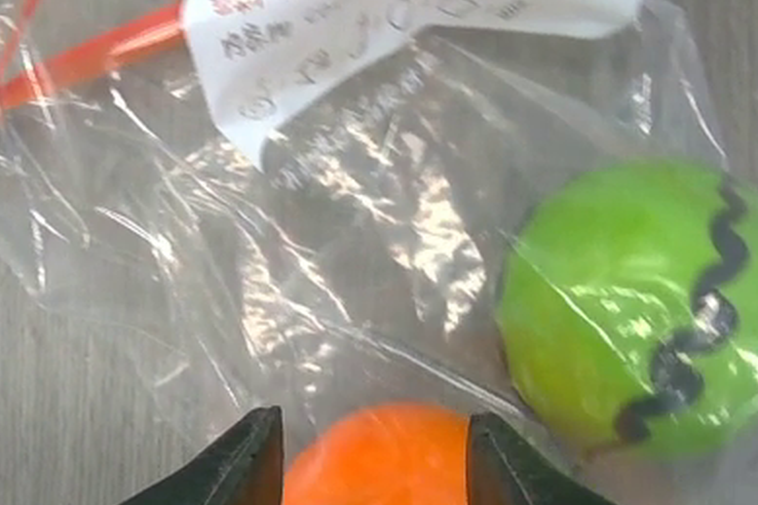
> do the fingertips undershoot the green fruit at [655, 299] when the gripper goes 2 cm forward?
Yes.
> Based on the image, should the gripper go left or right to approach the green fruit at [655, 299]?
Right.
